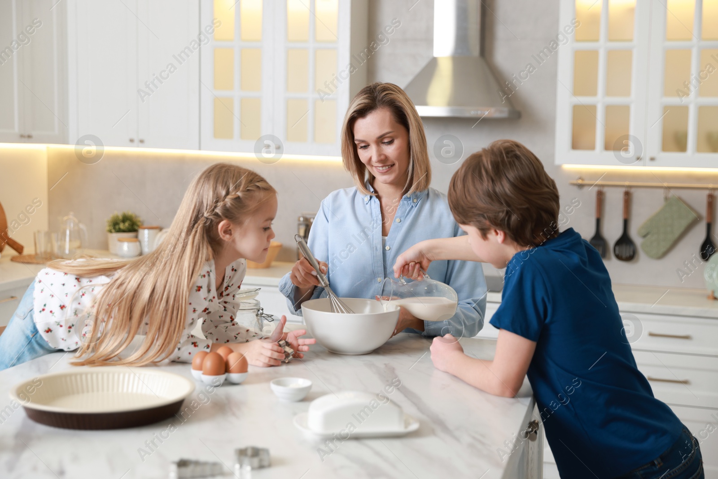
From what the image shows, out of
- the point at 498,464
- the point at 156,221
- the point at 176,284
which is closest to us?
the point at 498,464

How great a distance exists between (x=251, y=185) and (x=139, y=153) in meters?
2.44

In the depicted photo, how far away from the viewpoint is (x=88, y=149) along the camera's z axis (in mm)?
3574

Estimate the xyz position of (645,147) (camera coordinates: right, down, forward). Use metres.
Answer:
(1.20, -0.39, 2.67)

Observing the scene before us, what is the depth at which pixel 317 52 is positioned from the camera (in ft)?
9.76

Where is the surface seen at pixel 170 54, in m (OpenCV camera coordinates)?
(-0.92, -0.90, 3.11)

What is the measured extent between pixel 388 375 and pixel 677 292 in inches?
84.0

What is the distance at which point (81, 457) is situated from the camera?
82 cm

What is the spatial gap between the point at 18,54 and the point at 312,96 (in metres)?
1.51

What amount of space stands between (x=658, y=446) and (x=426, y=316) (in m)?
0.50

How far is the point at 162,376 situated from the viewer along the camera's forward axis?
107 cm

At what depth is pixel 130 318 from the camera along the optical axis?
1.21 m

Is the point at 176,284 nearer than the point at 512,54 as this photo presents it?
Yes

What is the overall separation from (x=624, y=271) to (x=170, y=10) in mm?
2512

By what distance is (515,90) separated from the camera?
308 centimetres

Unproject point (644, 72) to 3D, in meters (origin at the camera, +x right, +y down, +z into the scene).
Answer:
(1.19, -0.70, 2.65)

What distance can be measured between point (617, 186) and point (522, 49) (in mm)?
791

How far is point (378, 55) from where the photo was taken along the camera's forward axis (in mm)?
3223

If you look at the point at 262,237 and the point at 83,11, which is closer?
the point at 262,237

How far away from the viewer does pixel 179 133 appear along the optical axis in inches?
125

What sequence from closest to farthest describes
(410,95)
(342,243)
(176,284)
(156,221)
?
(176,284) → (342,243) → (410,95) → (156,221)

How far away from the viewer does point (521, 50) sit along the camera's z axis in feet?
10.0
